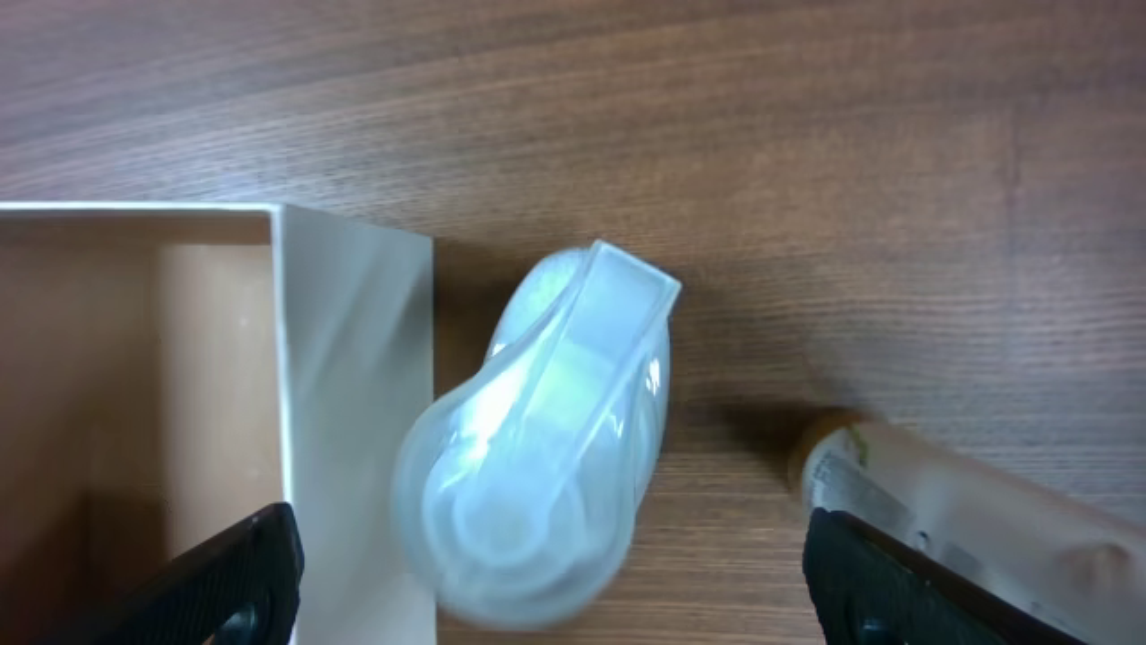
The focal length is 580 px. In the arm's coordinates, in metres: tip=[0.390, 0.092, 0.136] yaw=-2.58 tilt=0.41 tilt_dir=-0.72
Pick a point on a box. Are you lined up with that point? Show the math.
Box: pixel (217, 325)
Where the gripper would land: (613, 390)
Offset right in the picture ≈ -0.183 m
Offset up in the picture ≈ 0.025 m
Picture right, in the arm's axes = (cos(yaw), sin(yaw)) = (cos(-2.58), sin(-2.58)) = (-0.846, -0.533)
Picture up, in the arm's axes = (-sin(yaw), cos(yaw)) = (0.533, -0.846)
Move = offset right × picture right + offset up × picture up = -0.183 × (-0.846, -0.533) + 0.025 × (0.533, -0.846) = (0.168, 0.076) m
Target = tip + move = (0.390, 0.092) + (0.168, 0.076) = (0.558, 0.168) m
Distance to move = √(0.168² + 0.076²) = 0.184 m
Lined up (within 0.02 m)? 0.184 ≥ 0.02, so no
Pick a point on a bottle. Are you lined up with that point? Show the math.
Bottle: pixel (1041, 561)
Where the gripper would land: (613, 390)
Offset right in the picture ≈ 0.085 m
Offset up in the picture ≈ -0.010 m
Picture right, in the arm's axes = (cos(yaw), sin(yaw)) = (cos(-2.58), sin(-2.58)) = (-0.846, -0.533)
Picture up, in the arm's axes = (-sin(yaw), cos(yaw)) = (0.533, -0.846)
Move = offset right × picture right + offset up × picture up = 0.085 × (-0.846, -0.533) + (-0.010) × (0.533, -0.846) = (-0.077, -0.037) m
Target = tip + move = (0.390, 0.092) + (-0.077, -0.037) = (0.313, 0.055) m
Distance to move = √((-0.077)² + (-0.037)²) = 0.085 m
Lined up (within 0.02 m)? 0.085 ≥ 0.02, so no
